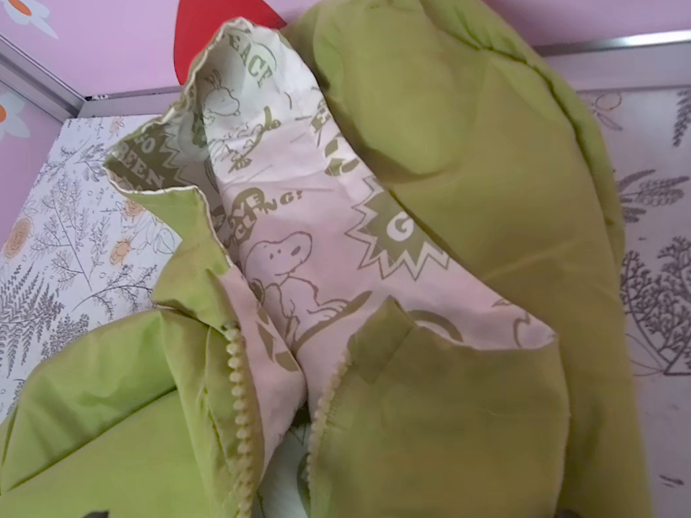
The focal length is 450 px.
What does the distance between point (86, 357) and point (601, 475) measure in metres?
0.20

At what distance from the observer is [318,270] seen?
0.536 feet

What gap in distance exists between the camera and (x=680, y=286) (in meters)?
0.15

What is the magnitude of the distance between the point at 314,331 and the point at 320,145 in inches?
3.36

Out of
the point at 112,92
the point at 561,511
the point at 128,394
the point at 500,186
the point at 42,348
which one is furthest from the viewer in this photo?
the point at 112,92

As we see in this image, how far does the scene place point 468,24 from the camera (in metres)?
0.18

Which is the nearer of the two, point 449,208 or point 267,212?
point 449,208

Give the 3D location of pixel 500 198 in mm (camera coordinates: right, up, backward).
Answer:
(51, 18, -151)

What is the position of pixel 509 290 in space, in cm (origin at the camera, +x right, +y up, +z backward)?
(5.0, -0.9, -13.6)

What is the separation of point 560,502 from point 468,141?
112 mm

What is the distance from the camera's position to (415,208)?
16.3 centimetres

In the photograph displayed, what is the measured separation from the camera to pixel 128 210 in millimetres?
334

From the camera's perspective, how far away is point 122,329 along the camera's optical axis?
0.604ft

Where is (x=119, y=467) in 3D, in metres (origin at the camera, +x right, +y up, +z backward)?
(-0.091, -0.079, -0.172)

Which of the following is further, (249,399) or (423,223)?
(423,223)

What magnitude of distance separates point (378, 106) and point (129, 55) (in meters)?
0.30

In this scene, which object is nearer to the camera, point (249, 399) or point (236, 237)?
point (249, 399)

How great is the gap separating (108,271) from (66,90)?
27.6 cm

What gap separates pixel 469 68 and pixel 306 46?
94mm

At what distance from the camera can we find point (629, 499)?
0.355 feet

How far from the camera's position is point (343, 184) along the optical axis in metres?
0.18

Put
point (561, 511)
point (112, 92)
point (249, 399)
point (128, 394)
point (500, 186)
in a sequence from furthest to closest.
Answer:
point (112, 92) > point (128, 394) > point (500, 186) > point (249, 399) > point (561, 511)

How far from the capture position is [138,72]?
1.317ft
